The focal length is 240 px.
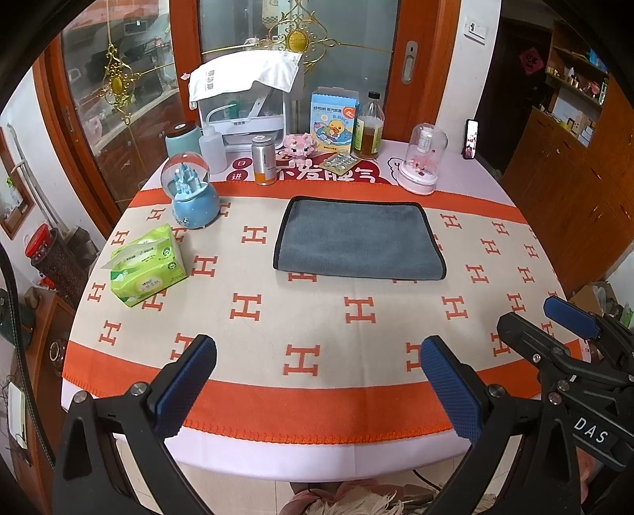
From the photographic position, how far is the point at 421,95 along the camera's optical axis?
0.614 metres

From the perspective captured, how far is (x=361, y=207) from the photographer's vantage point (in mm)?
490

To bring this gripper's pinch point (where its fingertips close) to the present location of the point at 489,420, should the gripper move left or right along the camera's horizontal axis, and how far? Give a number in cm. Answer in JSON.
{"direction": "right", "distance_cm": 5.2}

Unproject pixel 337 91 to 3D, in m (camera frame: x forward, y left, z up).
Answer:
(0.522, -0.058, 0.468)

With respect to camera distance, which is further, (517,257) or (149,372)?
(517,257)

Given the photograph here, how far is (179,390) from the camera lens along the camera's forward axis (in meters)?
0.075

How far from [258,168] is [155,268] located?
0.317 meters

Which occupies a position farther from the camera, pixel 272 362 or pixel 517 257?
pixel 517 257

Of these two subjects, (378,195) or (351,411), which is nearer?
(351,411)

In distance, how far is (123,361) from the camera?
0.933 ft

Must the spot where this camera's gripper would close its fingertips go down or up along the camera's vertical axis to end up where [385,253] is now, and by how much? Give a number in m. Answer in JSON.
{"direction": "up", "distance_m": 0.061}

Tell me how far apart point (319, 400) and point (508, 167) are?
8.422 feet

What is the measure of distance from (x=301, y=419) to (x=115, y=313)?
0.374 meters

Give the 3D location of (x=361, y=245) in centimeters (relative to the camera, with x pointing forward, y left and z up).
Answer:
(42.3, -8.0, 4.0)

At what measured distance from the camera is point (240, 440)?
0.807 ft

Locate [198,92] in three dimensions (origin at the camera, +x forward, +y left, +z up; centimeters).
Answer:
(45.7, 30.3, 45.6)

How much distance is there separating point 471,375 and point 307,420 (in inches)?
10.33

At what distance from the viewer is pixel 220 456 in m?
0.228

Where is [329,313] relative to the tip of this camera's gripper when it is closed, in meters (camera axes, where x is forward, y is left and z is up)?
(0.231, -0.020, -0.033)

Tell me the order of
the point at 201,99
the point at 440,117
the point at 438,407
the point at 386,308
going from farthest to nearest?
the point at 440,117
the point at 201,99
the point at 386,308
the point at 438,407

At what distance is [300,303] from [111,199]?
4.144ft

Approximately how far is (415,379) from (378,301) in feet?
0.448

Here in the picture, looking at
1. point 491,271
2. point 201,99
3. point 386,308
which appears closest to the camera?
point 386,308

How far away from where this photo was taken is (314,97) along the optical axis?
532mm

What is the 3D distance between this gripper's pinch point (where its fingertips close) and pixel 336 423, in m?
0.216

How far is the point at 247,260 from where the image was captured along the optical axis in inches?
16.26

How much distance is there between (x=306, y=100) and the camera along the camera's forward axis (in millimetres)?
685
